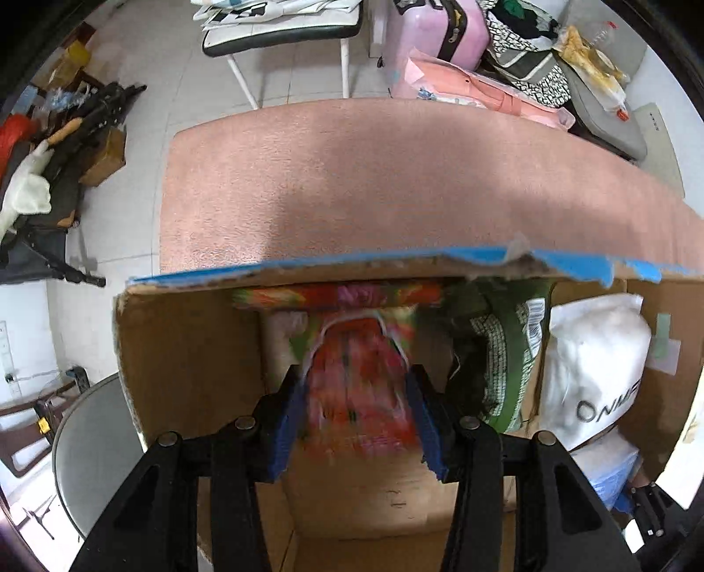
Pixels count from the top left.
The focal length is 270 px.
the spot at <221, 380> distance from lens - 11 cm
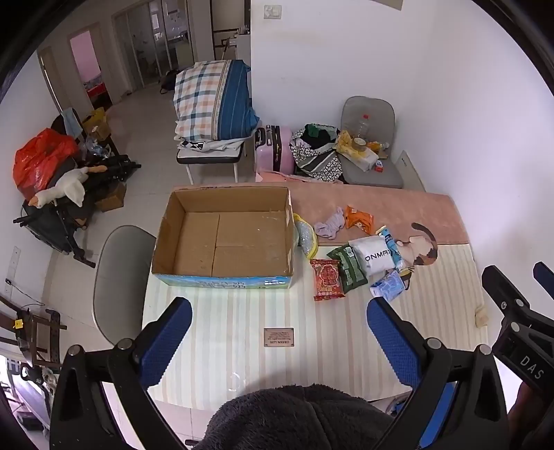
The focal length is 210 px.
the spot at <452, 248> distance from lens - 60 cm
